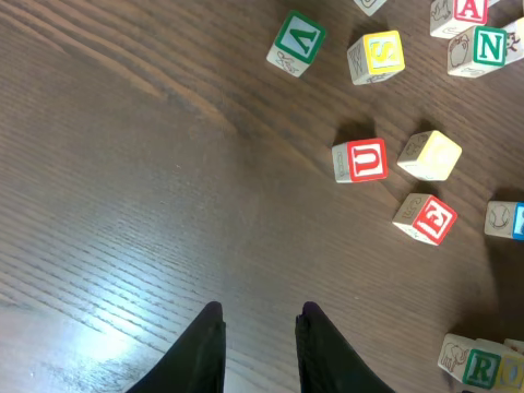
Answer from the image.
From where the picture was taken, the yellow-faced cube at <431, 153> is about 27 centimeters away.
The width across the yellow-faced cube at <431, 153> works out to 4 centimeters.
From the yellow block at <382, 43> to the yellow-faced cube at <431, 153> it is 9 centimeters.
